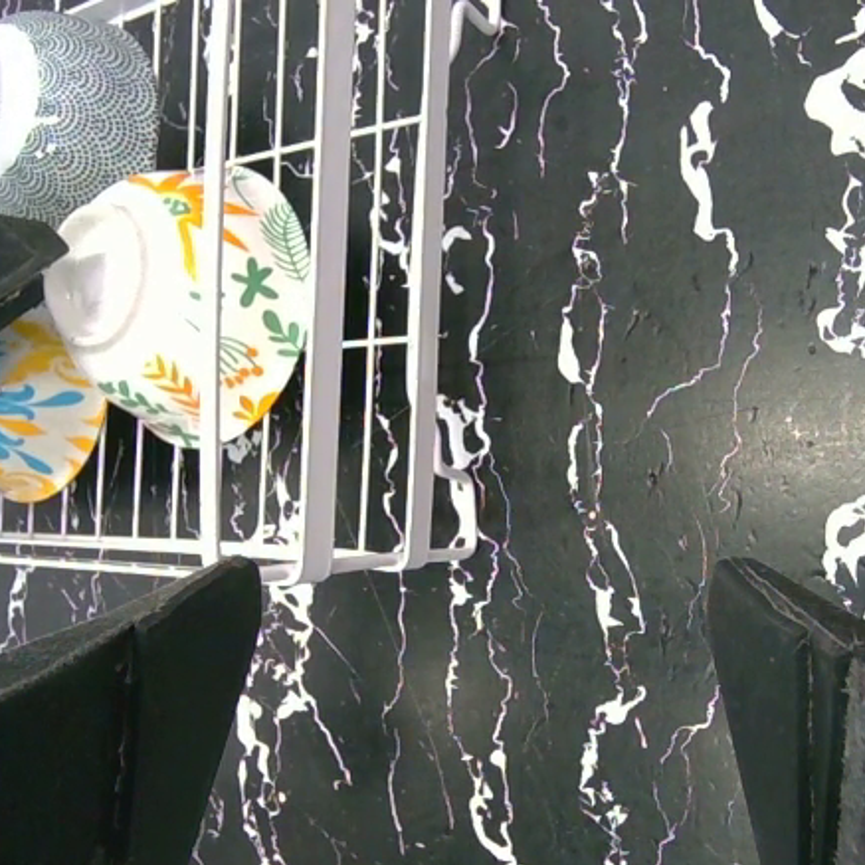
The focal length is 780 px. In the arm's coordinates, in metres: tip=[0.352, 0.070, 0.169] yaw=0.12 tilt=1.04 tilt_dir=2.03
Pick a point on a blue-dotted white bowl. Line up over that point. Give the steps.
Blue-dotted white bowl: at (38, 103)
Going straight down, the gripper lands at: (696, 557)
Error right in the image ≈ -0.250 m
Error up in the image ≈ 0.188 m
Image right, in the arm's axes = (cos(yaw), sin(yaw)) = (cos(0.12), sin(0.12)) = (0.993, 0.120)
Image up, in the arm's axes = (-sin(yaw), cos(yaw)) = (-0.120, 0.993)
Move = error right × image right + error up × image up = -0.250 × (0.993, 0.120) + 0.188 × (-0.120, 0.993) = (-0.271, 0.157) m
Target = tip + move = (0.352, 0.070) + (-0.271, 0.157) = (0.081, 0.227) m
Length of the move = √((-0.271)² + 0.157²) = 0.313 m
Already lined up (within 0.02 m)? 0.313 ≥ 0.02, so no
